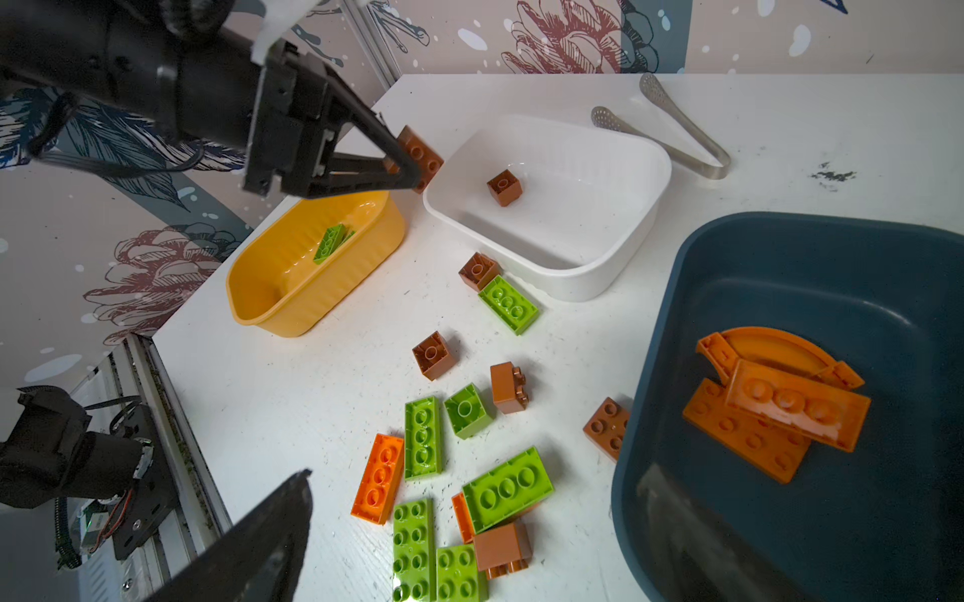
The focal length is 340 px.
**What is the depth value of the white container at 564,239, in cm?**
Roughly 37.2 cm

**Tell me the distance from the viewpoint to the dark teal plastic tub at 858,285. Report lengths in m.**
Roughly 0.239 m

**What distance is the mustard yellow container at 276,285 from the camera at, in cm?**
Roughly 51.9 cm

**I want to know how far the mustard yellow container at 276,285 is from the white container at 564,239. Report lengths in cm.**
Roughly 43.3 cm

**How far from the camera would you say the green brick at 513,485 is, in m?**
Roughly 0.247 m

